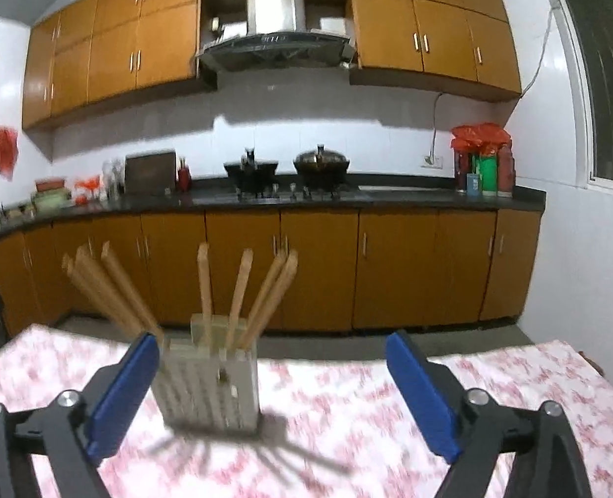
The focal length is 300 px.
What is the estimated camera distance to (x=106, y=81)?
1418 millimetres

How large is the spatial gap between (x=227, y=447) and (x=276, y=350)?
4.169 ft

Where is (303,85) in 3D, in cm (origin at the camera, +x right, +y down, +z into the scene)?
(0.1, -107.5, 180.0)

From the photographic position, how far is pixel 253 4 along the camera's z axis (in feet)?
4.501

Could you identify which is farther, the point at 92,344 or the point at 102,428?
the point at 92,344

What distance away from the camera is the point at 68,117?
1.606m

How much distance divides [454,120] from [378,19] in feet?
2.895

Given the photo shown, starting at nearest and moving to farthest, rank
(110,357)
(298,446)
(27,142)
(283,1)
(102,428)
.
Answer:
(102,428) → (298,446) → (110,357) → (283,1) → (27,142)

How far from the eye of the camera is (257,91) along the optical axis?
5.943 ft

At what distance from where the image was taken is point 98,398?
0.066m

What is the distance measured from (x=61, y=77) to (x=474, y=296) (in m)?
3.104

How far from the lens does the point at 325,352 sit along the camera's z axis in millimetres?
1525

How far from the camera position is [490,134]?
1.666m

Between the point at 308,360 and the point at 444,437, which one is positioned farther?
the point at 308,360

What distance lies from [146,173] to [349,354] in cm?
178.4

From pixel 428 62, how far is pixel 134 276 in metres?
2.124

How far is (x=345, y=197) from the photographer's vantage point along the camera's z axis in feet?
4.956

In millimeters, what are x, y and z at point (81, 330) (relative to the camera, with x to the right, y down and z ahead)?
(-1457, 538, 1530)

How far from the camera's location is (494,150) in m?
1.632

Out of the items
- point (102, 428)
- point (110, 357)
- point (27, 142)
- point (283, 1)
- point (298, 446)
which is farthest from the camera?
point (27, 142)

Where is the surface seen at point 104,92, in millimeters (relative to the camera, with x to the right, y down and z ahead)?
(-1259, -1031, 1440)

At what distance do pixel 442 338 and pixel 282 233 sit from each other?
1.100 metres

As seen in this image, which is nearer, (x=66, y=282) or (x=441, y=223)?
(x=441, y=223)
